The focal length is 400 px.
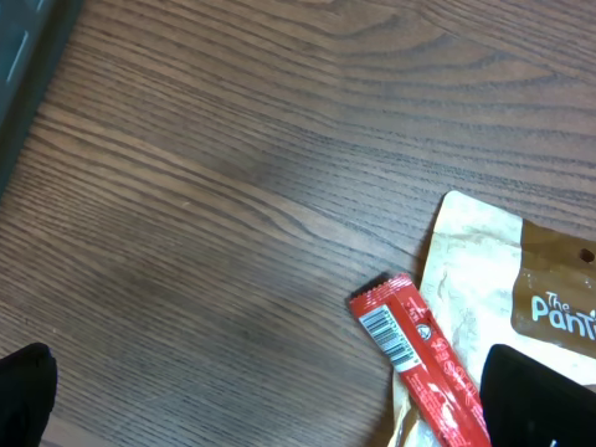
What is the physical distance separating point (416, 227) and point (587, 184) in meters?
0.098

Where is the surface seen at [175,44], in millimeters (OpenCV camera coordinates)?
(-71, -103, 226)

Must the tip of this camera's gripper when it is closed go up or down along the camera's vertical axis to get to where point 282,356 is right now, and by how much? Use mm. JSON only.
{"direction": "down", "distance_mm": 38}

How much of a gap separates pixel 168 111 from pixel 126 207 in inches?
2.36

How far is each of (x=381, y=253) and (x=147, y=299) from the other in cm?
13.2

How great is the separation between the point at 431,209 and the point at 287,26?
132 mm

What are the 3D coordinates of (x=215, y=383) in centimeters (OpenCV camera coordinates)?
(-4.5, 8.7, 21.6)

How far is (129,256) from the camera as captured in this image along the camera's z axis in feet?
0.713

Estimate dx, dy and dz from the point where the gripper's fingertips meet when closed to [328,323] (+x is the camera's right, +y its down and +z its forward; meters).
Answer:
(0.025, 0.020, 0.127)

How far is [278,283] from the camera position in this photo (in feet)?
0.726

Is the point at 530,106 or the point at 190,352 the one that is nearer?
the point at 190,352

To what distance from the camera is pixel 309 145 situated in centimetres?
22.7

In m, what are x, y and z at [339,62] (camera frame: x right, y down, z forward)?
(0.023, -0.091, 0.231)

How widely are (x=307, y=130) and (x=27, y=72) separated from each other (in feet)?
0.493

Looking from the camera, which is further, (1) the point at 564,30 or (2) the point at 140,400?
(1) the point at 564,30

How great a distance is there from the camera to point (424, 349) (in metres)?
0.206

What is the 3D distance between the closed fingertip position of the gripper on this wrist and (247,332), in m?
0.128

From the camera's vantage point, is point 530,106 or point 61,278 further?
point 530,106

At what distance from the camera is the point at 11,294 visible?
8.36 inches

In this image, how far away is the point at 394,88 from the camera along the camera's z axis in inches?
9.14

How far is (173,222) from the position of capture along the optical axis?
220 millimetres

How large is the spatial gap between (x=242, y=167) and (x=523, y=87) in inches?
6.46

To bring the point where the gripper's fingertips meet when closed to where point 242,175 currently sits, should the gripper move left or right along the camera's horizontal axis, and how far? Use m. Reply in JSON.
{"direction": "left", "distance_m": 0.022}

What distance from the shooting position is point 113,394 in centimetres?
21.2

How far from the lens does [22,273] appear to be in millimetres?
213
